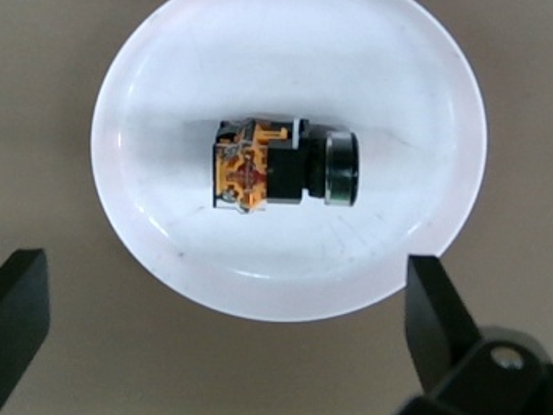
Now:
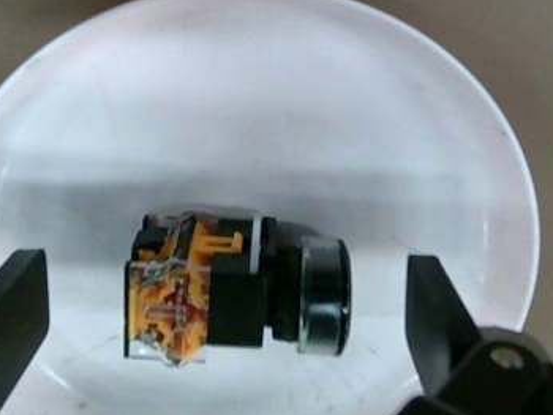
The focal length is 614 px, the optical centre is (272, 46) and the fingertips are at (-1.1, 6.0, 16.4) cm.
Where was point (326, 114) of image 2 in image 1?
[340, 48]
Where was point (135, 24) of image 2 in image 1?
out of view
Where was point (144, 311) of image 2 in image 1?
[225, 176]
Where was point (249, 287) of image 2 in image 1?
[292, 158]
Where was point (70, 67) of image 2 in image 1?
[171, 23]
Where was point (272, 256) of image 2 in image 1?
[306, 138]
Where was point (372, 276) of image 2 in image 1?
[376, 162]
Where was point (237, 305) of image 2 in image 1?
[285, 171]
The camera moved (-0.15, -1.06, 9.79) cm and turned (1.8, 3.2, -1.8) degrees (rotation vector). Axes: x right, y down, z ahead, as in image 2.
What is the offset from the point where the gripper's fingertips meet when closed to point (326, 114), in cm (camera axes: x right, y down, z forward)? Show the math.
In image 1: (340, 48)
Lens distortion: small
Corrected for the turn = (340, 48) rotated by (-1.8, -3.2, 1.8) degrees = (305, 69)
Parallax in y = 69 - 114 = -45 px
Pixels from centre = 69 - 46 = 23 px
Depth = (focal length · move down - pixels from centre · move ahead) / parallax = (614 · (-1.06) - 23 · 9.79) / (-45) = (-650.84 - 225.17) / (-45) = -876.01 / (-45) = 19.5 cm
Right of the camera = (x - centre x) · depth / focal length = (326 - 272) · 19.5 / 614 = 1.7 cm
Down from the camera = (y - centre y) · depth / focal length = (114 - 46) · 19.5 / 614 = 2.2 cm
Offset = (right, down, depth) - fingertips = (1.7, 2.2, 19.5) - (-1.1, 6.0, 16.4) = (2.8, -3.8, 3.1) cm
Is that point where the fingertips would close? no
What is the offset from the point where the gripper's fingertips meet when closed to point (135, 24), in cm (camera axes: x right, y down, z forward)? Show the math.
In image 1: out of view, so can't triangulate
Depth ≈ 17.4 cm
Right of the camera = (x - centre x) · depth / focal length = (135 - 272) · 17.4 / 614 = -3.9 cm
Down from the camera = (y - centre y) · depth / focal length = (24 - 46) · 17.4 / 614 = -0.6 cm
Offset = (right, down, depth) - fingertips = (-3.9, -0.6, 17.4) - (-1.1, 6.0, 16.4) = (-2.8, -6.6, 1.0) cm
Is that point where the fingertips would close? no
